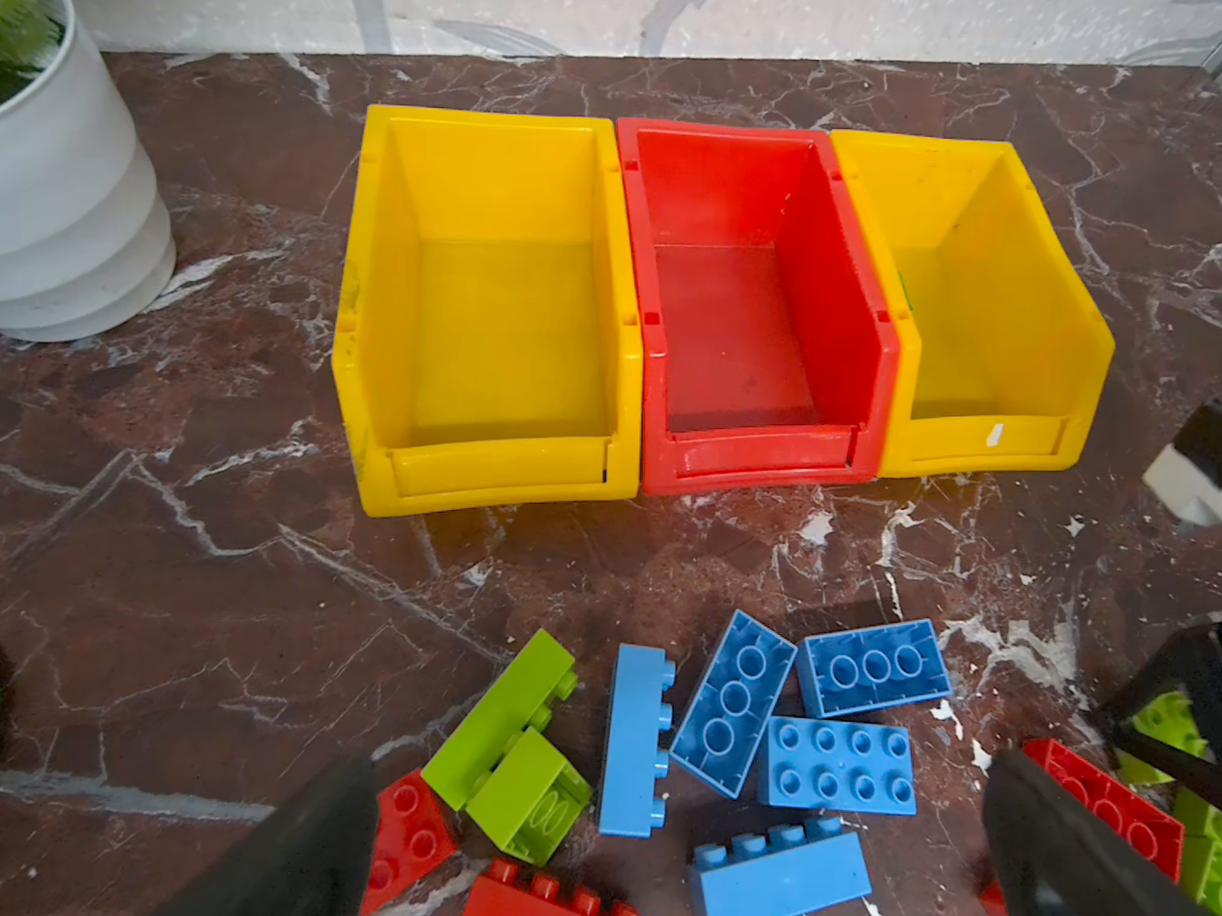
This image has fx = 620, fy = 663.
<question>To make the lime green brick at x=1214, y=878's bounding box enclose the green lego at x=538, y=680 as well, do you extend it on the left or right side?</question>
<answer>Left.</answer>
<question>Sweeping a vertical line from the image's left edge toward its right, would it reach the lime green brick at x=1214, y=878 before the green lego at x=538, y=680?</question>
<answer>No.</answer>
